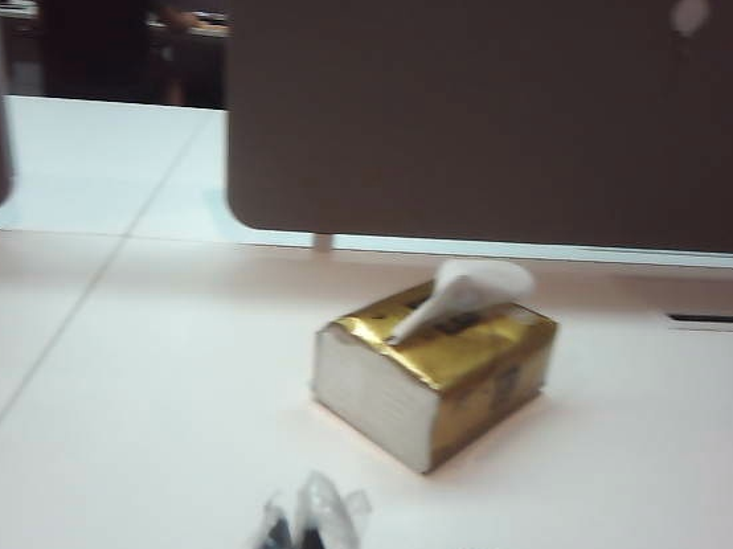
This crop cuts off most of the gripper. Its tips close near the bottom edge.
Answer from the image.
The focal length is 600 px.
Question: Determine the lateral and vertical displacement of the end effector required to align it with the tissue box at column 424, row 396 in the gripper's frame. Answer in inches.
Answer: Right by 1.8 in / down by 4.8 in.

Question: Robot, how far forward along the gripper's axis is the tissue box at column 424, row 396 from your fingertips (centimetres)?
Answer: 19.7 cm.

